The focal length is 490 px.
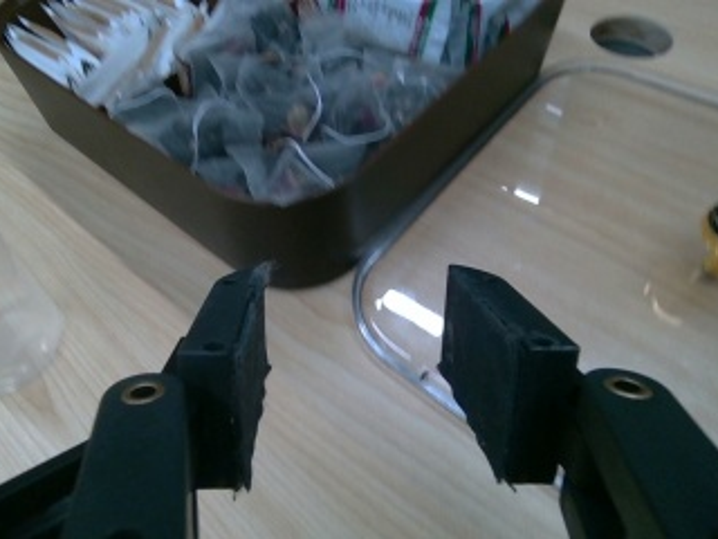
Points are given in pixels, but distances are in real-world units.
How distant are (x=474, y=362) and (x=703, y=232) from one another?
0.19 m

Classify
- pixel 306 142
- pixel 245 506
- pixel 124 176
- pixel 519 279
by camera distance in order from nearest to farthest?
pixel 245 506 → pixel 306 142 → pixel 519 279 → pixel 124 176

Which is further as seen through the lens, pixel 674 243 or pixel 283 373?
pixel 674 243

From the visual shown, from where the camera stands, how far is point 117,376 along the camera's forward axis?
0.20 metres

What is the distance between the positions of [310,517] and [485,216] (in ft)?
0.53

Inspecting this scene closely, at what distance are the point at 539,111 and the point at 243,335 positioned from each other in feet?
0.89

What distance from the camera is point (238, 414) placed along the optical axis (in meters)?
0.07

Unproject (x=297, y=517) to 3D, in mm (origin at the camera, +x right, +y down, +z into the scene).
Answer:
(-23, 90, 175)

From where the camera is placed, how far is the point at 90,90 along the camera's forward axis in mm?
238

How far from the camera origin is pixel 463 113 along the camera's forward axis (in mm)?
241

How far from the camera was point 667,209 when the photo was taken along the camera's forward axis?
254 millimetres

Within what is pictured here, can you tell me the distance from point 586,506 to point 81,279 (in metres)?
0.23

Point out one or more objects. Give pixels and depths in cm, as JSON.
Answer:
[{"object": "tray wall", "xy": [290, 230], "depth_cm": 19.0}]

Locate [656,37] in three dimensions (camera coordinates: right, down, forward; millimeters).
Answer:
(196, -154, 341)

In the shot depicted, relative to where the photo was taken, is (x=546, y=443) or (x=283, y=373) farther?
(x=283, y=373)

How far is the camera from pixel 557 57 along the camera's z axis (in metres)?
0.33

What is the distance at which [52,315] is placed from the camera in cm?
20.9

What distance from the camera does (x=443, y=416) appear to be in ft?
0.64
